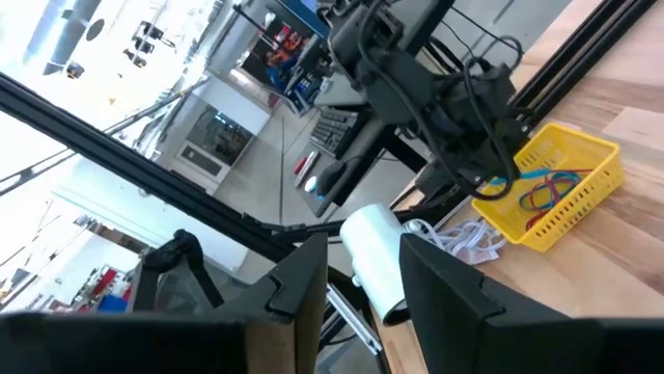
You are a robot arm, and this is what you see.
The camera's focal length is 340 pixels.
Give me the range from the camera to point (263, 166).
Close to 498.0 centimetres.
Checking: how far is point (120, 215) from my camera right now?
Estimated at 372.6 centimetres.
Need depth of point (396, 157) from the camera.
149.2 centimetres or so.
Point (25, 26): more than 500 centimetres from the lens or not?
No.
